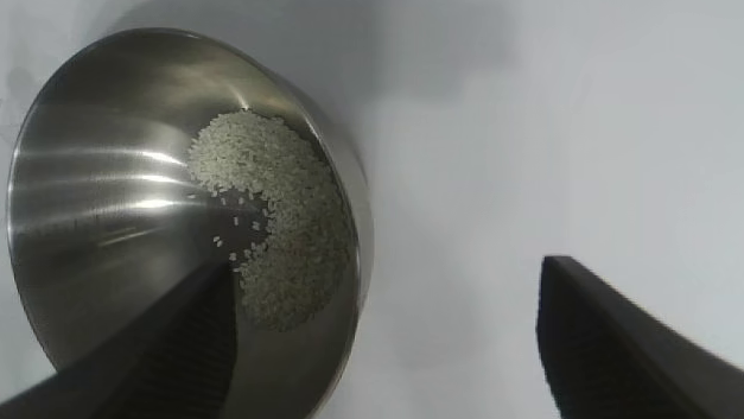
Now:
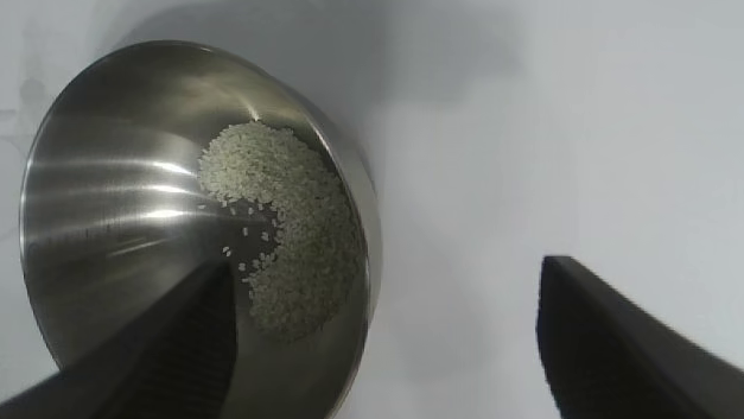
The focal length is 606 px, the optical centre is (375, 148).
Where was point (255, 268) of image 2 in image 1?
[246, 258]
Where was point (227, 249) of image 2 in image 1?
[217, 239]
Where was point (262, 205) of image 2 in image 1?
[253, 195]
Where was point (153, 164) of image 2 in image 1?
[142, 153]
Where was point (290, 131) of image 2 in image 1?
[280, 120]
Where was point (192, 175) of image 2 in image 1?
[182, 164]
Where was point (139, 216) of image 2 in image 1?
[128, 206]
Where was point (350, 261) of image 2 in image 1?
[341, 251]
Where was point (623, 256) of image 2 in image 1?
[613, 245]
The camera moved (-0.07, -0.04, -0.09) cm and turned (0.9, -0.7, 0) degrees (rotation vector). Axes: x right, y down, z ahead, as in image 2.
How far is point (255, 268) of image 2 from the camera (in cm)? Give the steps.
In image 1: (246, 258)
Lens distortion: small
Corrected for the turn = (246, 258) rotated by (-0.9, 0.7, 0) degrees = (253, 268)
Shift in x = 253 - 255 = -2 px, too small to triangulate
Estimated depth ≈ 34.5 cm
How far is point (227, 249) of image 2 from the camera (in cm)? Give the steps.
In image 1: (217, 239)
Lens distortion: small
Corrected for the turn = (217, 239) rotated by (-0.9, 0.7, 0) degrees = (225, 248)
Shift in x = 225 - 227 = -2 px, too small to triangulate
Estimated depth ≈ 35.0 cm
